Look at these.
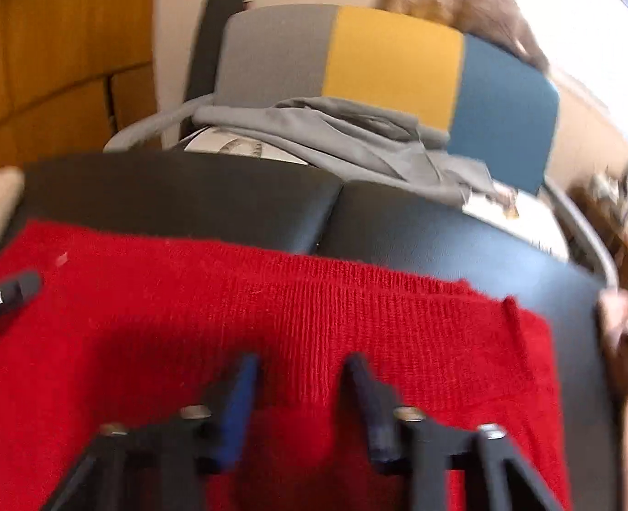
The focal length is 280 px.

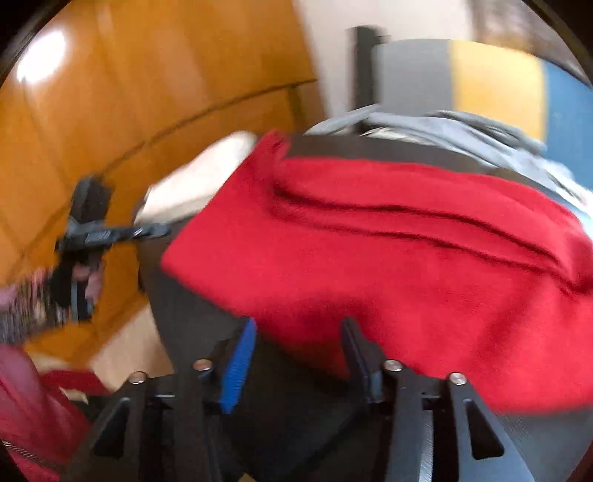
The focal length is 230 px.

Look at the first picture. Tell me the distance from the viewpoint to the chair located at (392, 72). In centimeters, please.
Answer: It's roughly 66.6 centimetres from the lens.
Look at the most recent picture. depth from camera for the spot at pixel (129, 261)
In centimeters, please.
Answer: About 81.9 centimetres.
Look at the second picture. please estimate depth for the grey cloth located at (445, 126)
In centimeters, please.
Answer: It's roughly 53.1 centimetres from the lens.
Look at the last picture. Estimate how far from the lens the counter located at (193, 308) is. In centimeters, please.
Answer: The counter located at (193, 308) sits about 20.3 centimetres away.
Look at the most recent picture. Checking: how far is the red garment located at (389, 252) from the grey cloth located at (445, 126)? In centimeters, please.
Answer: The distance is about 69.8 centimetres.
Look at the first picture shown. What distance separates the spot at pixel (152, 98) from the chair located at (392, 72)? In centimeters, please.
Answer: 113.7 centimetres
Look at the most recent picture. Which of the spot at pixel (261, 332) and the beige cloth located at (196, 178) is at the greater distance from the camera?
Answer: It's the beige cloth located at (196, 178).
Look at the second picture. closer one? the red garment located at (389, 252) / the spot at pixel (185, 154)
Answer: It's the red garment located at (389, 252).
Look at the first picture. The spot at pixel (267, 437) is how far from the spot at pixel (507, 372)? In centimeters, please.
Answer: It's about 13.7 centimetres.
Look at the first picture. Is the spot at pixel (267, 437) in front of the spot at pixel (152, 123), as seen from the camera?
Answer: Yes
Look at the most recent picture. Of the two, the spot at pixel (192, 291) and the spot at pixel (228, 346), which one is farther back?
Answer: I think the spot at pixel (192, 291).
